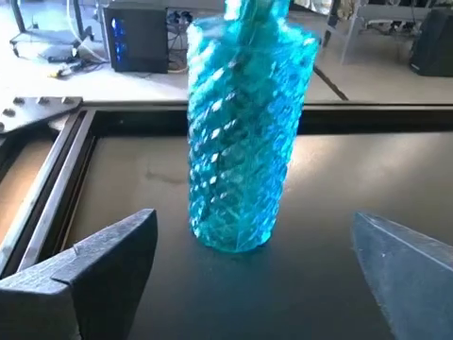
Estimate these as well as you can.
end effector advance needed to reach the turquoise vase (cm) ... 3.0
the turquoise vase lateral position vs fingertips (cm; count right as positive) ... -0.4
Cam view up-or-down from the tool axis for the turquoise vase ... up
